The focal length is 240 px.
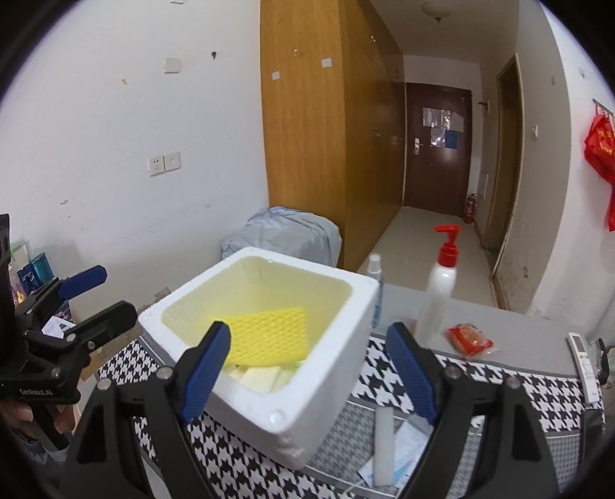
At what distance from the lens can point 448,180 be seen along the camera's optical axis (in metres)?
2.989

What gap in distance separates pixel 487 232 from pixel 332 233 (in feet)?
6.635

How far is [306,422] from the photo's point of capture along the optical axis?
5.11 inches

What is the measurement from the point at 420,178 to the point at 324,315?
12.105ft

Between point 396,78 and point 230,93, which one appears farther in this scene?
point 396,78

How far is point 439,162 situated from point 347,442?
377.2 centimetres

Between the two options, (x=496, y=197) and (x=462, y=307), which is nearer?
(x=462, y=307)

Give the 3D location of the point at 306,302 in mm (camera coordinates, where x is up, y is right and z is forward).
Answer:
(-48, -2, 272)

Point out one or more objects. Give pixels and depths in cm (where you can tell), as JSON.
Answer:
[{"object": "red snack packet", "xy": [469, 340], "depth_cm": 30.2}, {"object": "houndstooth-patterned cloth", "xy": [246, 472]}, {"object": "white foam box", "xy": [308, 399], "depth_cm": 12.3}, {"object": "light blue face mask", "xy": [408, 438], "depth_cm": 19.8}, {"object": "bare grey tabletop", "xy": [530, 338]}, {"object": "yellow foam net sleeve", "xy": [269, 336]}]

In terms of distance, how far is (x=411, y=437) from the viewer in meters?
0.198

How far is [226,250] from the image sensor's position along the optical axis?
51.85 inches

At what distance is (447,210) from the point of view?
320.3cm

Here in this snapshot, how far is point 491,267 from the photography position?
1.819 m

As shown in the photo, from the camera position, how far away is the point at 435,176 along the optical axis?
3.076 meters

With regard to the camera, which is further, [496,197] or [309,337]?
[496,197]

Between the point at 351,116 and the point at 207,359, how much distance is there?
146.3cm

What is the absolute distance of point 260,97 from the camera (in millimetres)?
1279

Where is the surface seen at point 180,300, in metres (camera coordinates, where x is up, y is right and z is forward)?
(-0.040, -0.129, 0.212)
